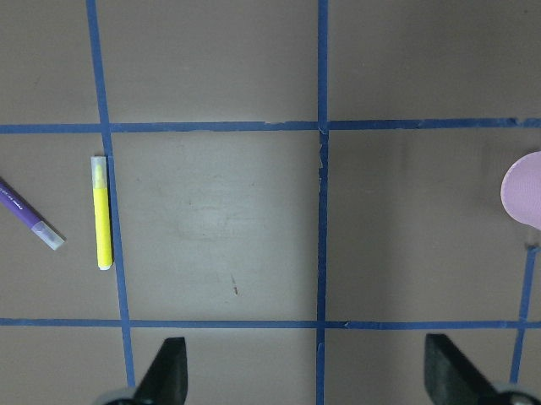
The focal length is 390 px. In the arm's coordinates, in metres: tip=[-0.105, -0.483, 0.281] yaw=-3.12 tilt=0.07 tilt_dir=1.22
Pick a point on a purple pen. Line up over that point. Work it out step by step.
Purple pen: pixel (10, 200)
Spot straight below the gripper: (291, 208)
Gap right in the picture: about -0.323 m
Gap up in the picture: about 0.016 m
Picture right, in the arm's axes = (cos(yaw), sin(yaw)) = (cos(-3.12), sin(-3.12)) = (-1.000, -0.022)
Picture up, in the arm's axes = (-sin(yaw), cos(yaw)) = (0.022, -1.000)
Move = gap right * picture right + gap up * picture up = -0.323 * (-1.000, -0.022) + 0.016 * (0.022, -1.000) = (0.323, -0.009) m
Target = tip + move = (-0.105, -0.483) + (0.323, -0.009) = (0.218, -0.492) m
Distance to move = sqrt(0.323^2 + (-0.009)^2) = 0.323 m
Lined up before moving (within 0.02 m)? 0.323 >= 0.02, so no
